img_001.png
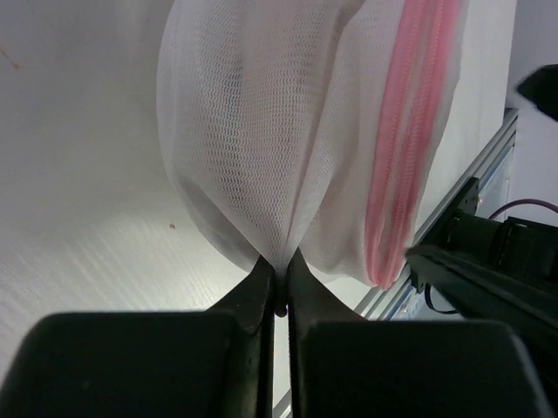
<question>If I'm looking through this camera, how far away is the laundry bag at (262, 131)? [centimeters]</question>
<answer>10.9</answer>
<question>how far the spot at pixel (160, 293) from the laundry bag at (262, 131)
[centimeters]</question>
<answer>12.0</answer>
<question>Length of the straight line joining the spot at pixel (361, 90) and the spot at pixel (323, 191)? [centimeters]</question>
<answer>3.4</answer>
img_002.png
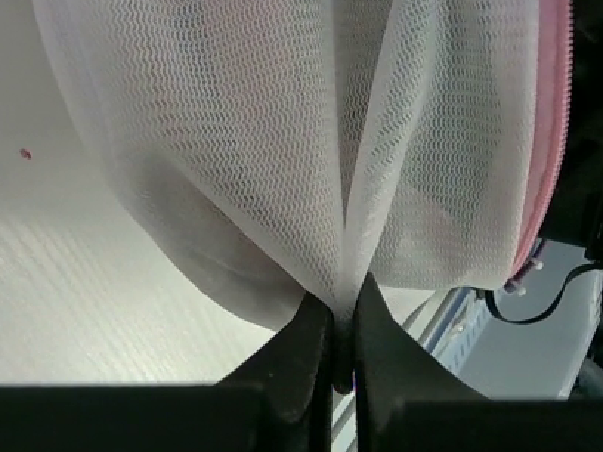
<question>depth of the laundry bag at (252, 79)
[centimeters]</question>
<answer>11.5</answer>
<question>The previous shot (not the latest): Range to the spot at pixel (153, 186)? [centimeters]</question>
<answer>16.6</answer>
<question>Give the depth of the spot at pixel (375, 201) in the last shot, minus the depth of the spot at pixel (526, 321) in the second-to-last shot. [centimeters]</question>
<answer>3.7</answer>
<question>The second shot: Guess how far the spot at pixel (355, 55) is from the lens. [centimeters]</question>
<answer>11.7</answer>
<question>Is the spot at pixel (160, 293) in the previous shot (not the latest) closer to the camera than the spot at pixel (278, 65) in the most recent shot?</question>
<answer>No.</answer>
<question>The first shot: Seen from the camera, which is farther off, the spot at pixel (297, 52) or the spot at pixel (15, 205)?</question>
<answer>spot at pixel (15, 205)</answer>
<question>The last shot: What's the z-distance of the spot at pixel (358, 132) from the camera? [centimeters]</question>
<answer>11.7</answer>
